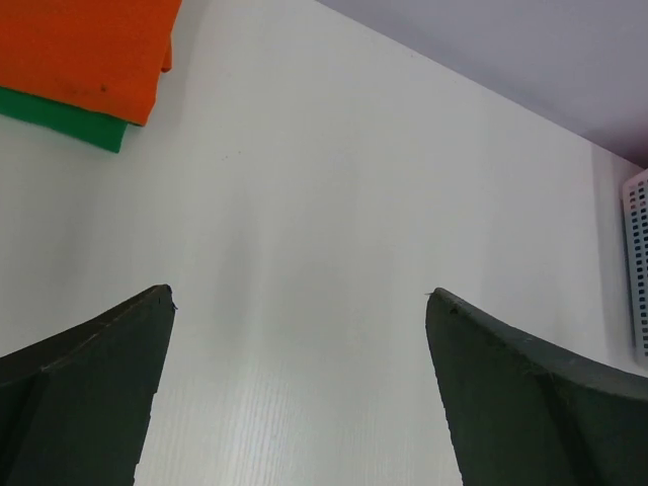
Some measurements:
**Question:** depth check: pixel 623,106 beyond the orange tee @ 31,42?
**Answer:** yep

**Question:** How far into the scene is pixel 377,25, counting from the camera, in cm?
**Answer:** about 51.0 centimeters

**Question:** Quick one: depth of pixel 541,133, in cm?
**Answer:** about 62.6 centimeters

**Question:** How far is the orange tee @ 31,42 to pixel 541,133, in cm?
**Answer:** about 60.7 centimeters

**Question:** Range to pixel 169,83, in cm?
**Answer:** about 37.6 centimeters

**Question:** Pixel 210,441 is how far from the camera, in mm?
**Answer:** about 333 millimeters

